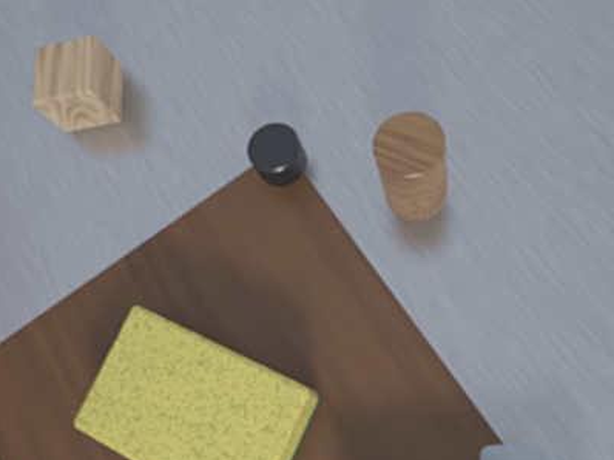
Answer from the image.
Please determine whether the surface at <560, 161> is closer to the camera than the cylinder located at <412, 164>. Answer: no
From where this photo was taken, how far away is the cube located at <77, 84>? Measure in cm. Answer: 36 centimeters
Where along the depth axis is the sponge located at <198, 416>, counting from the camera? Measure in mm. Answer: 295 millimeters
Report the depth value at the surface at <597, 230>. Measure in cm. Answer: 32 centimeters
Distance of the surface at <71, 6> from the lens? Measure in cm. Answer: 43 centimeters
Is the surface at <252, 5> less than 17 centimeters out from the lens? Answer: no
